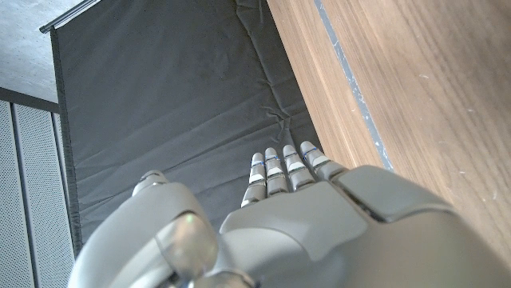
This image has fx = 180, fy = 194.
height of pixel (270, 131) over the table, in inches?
It's 4.9 inches up.
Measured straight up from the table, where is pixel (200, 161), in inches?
Its height is 14.2 inches.
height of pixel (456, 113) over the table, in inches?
Its height is 0.0 inches.
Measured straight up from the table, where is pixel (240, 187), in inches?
Its height is 10.3 inches.
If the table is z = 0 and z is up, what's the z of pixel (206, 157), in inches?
It's 13.4 inches up.
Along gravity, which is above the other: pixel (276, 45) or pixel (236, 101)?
Pixel (236, 101) is higher.
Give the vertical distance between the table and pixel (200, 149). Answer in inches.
It's 13.8 inches up.
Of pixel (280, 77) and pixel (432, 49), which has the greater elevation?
Pixel (280, 77) is higher.
